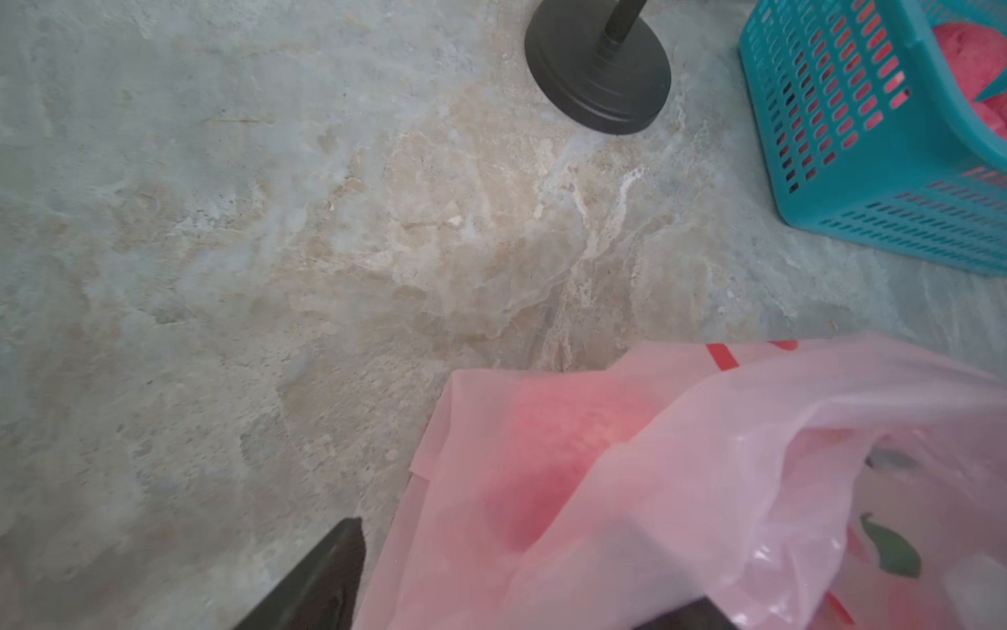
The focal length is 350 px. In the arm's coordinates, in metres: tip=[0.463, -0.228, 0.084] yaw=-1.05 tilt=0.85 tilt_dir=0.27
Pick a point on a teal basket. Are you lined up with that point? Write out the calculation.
Teal basket: at (886, 160)
Going straight down, the gripper lands at: (451, 502)
Gap right in the image ≈ 0.232 m
Gap up in the image ≈ 0.165 m
Image right, in the arm's axes = (cos(yaw), sin(yaw)) = (cos(-1.05), sin(-1.05)) = (0.498, -0.867)
Image up, in the arm's axes = (-sin(yaw), cos(yaw)) = (0.867, 0.498)
Move = gap right × image right + gap up × image up = 0.232 × (0.498, -0.867) + 0.165 × (0.867, 0.498) = (0.259, -0.119) m
Target = tip + move = (0.463, -0.228) + (0.259, -0.119) = (0.722, -0.347) m
Distance to move = √(0.259² + (-0.119)²) = 0.285 m
Lined up (within 0.02 m)? 0.285 ≥ 0.02, so no
